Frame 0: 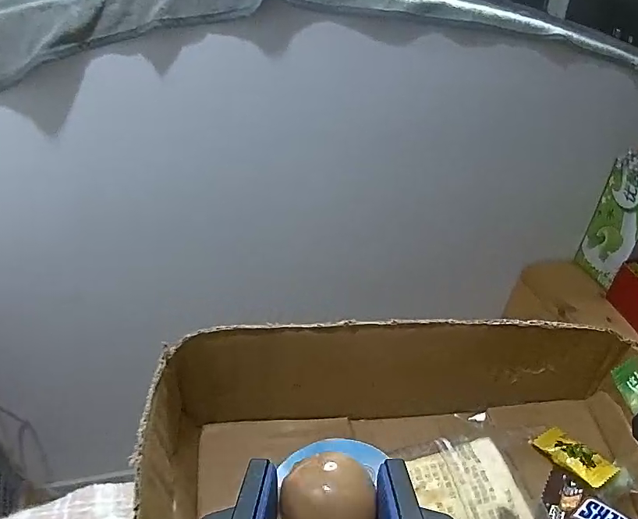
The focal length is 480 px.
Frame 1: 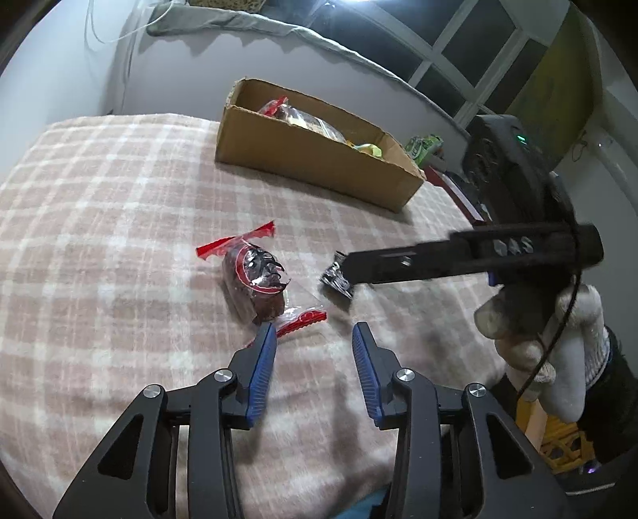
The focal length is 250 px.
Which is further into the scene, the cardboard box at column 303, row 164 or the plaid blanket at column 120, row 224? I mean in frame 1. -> cardboard box
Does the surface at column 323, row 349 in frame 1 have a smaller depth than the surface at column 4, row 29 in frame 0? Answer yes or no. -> Yes
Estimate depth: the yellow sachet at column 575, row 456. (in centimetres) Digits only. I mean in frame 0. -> 21.5
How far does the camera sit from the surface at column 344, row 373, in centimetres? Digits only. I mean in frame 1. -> 14.7
